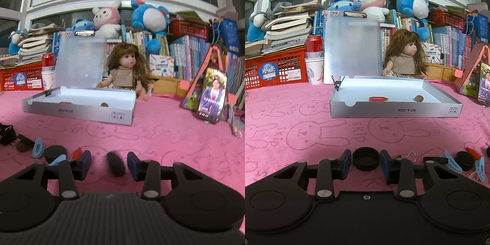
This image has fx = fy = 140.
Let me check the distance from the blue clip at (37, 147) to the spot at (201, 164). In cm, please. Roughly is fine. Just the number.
25
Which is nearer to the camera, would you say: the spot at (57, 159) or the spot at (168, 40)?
spot at (57, 159)
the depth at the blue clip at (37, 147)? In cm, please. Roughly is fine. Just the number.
18
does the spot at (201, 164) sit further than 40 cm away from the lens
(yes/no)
No
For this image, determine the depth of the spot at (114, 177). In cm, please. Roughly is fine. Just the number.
16
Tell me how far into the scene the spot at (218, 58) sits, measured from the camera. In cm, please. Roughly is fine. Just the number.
35
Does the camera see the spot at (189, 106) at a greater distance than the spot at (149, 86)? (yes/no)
No
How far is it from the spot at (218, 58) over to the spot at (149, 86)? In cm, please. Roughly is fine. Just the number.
30
